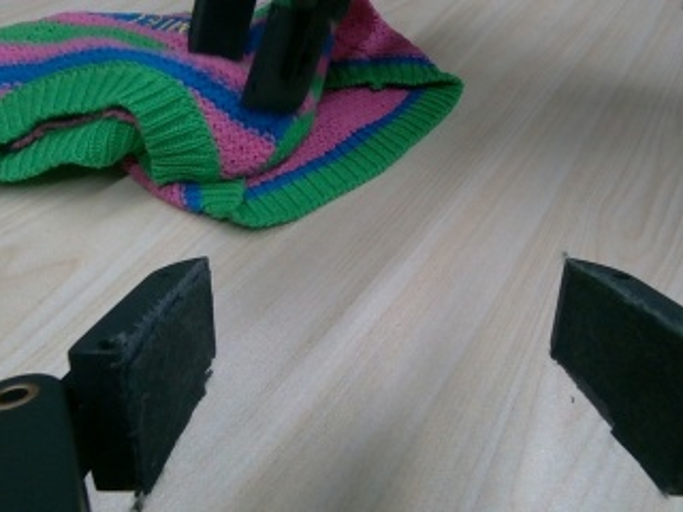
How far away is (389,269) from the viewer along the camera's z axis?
0.583ft

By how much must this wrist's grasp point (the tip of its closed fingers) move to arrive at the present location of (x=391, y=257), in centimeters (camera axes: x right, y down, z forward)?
(0.9, -0.7, 6.8)

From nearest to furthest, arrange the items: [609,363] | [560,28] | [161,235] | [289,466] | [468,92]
[609,363]
[289,466]
[161,235]
[468,92]
[560,28]

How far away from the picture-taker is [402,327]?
164mm

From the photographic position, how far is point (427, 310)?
16.8 cm

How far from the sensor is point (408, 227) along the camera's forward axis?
19.1 centimetres

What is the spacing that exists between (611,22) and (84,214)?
0.351 metres

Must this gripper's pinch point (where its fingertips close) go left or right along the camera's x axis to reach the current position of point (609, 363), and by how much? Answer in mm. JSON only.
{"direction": "right", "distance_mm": 37}

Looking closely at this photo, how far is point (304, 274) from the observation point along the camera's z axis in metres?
0.173

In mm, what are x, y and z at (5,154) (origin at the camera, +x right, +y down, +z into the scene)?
(-131, -40, 180)

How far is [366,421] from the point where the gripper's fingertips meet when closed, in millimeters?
53

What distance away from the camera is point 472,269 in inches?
7.12

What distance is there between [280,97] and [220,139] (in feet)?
0.093

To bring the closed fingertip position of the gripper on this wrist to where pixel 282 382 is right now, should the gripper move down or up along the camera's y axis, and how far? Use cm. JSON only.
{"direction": "down", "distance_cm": 3.3}

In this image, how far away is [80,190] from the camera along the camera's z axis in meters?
0.188

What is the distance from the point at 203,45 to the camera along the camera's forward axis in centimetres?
19.8

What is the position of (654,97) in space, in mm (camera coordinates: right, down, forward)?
(182, -93, 267)

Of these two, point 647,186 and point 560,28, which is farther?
point 560,28

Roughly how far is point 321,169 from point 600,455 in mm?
147

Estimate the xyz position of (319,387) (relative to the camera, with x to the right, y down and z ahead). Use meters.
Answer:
(-0.007, 0.042, 0.148)

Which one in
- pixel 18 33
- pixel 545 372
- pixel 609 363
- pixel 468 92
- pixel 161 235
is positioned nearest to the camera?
pixel 609 363

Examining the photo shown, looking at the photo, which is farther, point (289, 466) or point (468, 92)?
point (468, 92)

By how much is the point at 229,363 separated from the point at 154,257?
5.3 centimetres

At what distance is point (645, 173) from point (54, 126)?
26.4cm

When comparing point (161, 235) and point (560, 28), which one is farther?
point (560, 28)

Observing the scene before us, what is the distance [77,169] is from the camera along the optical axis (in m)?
0.194

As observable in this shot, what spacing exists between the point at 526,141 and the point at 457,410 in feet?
0.480
